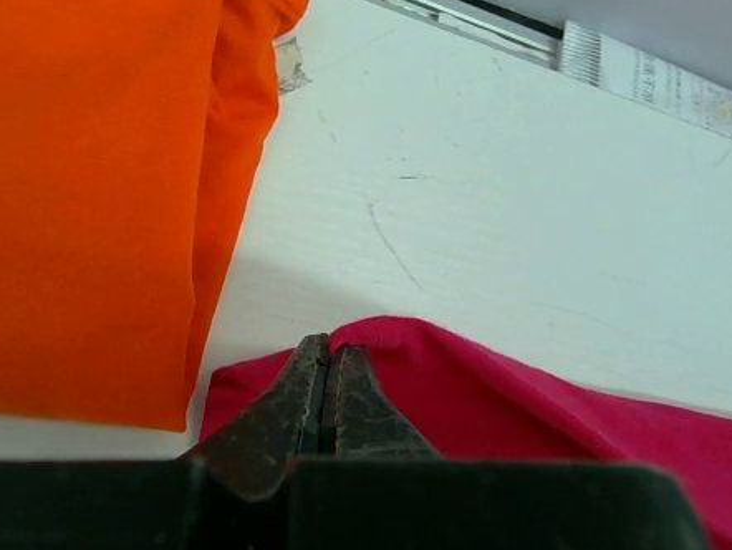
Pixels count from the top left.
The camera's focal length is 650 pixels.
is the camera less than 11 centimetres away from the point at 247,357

no

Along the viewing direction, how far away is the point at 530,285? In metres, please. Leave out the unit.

0.28

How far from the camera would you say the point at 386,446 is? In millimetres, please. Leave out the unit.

86

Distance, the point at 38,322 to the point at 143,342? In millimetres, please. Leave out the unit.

28

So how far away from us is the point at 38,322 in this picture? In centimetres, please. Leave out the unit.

18

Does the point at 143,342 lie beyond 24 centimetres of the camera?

no

